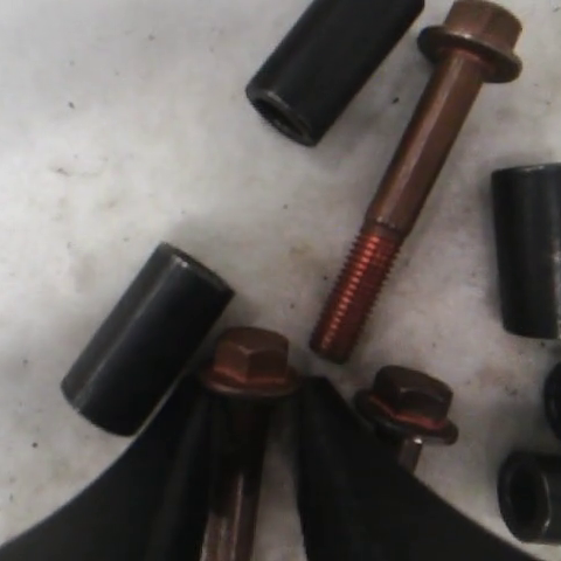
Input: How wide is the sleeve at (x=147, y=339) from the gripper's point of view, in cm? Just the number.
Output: 1.6
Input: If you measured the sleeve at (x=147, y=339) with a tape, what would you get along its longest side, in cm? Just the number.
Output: 3.3
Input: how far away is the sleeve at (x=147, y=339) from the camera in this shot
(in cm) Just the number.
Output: 10.0
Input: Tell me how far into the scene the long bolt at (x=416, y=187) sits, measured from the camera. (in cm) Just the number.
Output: 10.9
